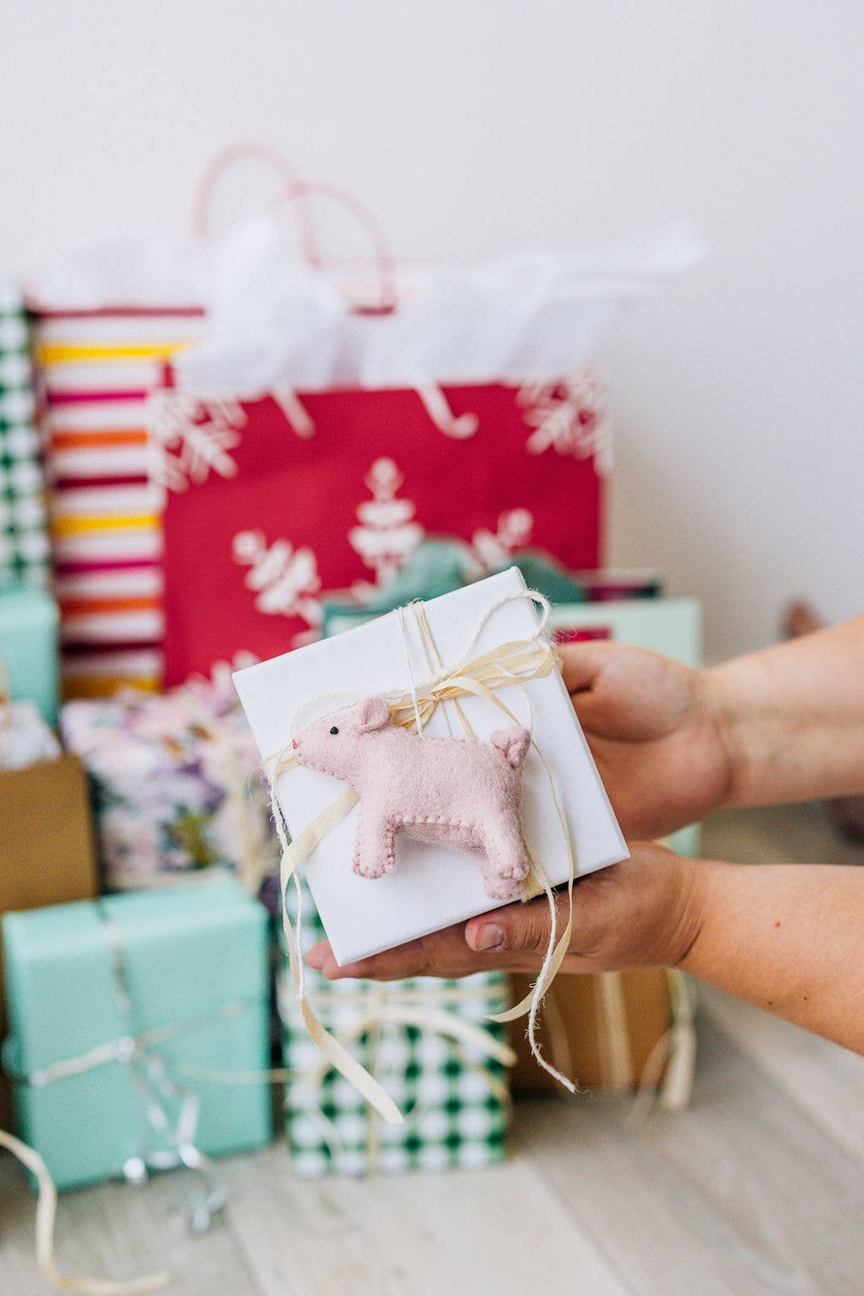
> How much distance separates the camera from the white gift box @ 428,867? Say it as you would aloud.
eighty centimetres
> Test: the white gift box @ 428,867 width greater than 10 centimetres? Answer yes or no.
yes
